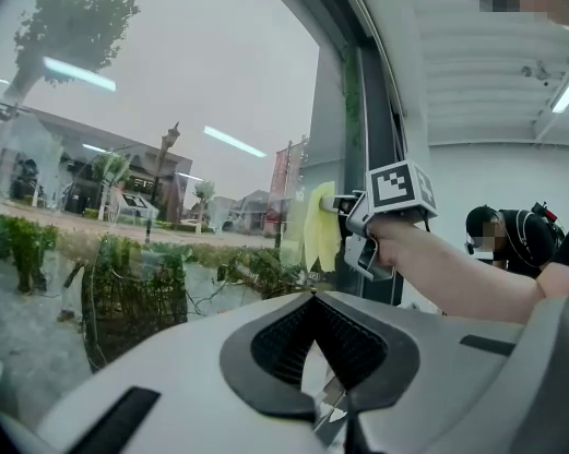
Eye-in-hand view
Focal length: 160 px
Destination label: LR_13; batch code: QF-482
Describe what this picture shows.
A person's arm with a marker-covered gripper holds a yellow cloth against a large window overlooking bushes and a street, while another person in dark clothing bends over at the right.
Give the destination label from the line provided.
LR_13
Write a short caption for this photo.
A hand-held gripper presses a yellow cloth to a large window.
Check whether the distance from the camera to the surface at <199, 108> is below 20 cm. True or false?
false
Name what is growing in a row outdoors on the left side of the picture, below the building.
It is a row of green bushes forming a hedge.
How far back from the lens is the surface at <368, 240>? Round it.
Roughly 22 cm from the viewpoint.
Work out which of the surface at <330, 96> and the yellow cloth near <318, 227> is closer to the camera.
I'd say the yellow cloth near <318, 227>.
